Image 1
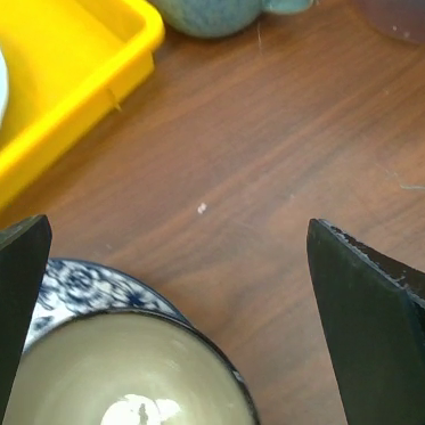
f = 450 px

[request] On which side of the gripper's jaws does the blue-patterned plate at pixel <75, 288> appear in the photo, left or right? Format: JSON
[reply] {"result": "left"}
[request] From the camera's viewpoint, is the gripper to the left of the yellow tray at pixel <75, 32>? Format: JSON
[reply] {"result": false}
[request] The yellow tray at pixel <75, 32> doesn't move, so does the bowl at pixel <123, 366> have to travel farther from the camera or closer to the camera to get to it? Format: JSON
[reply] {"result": "farther"}
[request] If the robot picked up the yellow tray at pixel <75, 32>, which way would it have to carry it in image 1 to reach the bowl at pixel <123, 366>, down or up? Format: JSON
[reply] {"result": "down"}
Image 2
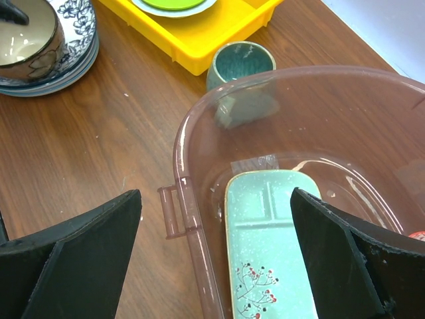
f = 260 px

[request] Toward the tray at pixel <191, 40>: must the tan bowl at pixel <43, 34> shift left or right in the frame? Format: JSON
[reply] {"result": "right"}
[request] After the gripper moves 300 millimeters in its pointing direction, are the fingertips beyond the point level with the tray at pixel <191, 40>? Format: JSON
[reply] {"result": false}
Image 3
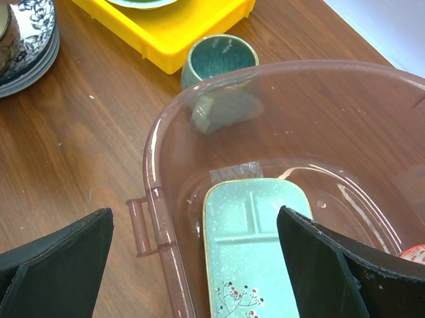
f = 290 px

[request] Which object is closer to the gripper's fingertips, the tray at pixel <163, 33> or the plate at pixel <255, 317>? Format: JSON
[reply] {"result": "plate"}
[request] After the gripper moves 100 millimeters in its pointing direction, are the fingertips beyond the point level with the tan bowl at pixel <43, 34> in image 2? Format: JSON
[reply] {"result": false}
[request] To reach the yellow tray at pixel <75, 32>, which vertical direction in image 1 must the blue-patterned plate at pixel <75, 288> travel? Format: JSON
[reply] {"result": "up"}
